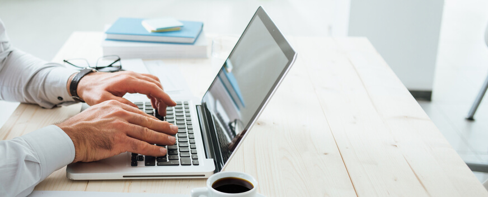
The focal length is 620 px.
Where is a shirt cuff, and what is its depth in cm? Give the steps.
Position in the image: (51, 148)
Endpoints: (38, 129), (63, 166)
Size in pixels = sqrt((63 - 38)**2 + (166 - 129)**2) = 45 px
Actual size ~ 7.6 cm
Depth = focal length * actual size / size in pixels = 620 * 7.6 / 45 = 104.7 cm
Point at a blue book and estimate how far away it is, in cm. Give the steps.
Position in the image: (143, 34)
Endpoints: (105, 31), (199, 33)
Size in pixels = sqrt((199 - 105)**2 + (33 - 31)**2) = 94 px
Actual size ~ 24.7 cm
Depth = focal length * actual size / size in pixels = 620 * 24.7 / 94 = 162.9 cm
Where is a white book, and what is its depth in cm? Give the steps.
Position in the image: (156, 49)
Endpoints: (103, 49), (206, 49)
Size in pixels = 206 - 103 = 103 px
Actual size ~ 26.8 cm
Depth = focal length * actual size / size in pixels = 620 * 26.8 / 103 = 161.3 cm
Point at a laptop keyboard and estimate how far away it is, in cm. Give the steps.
Position in the image: (182, 138)
Endpoints: (167, 165), (177, 101)
Size in pixels = sqrt((177 - 167)**2 + (165 - 101)**2) = 65 px
Actual size ~ 11.9 cm
Depth = focal length * actual size / size in pixels = 620 * 11.9 / 65 = 113.5 cm
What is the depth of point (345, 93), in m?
1.410
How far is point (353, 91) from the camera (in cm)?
142.4
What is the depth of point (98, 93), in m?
1.269
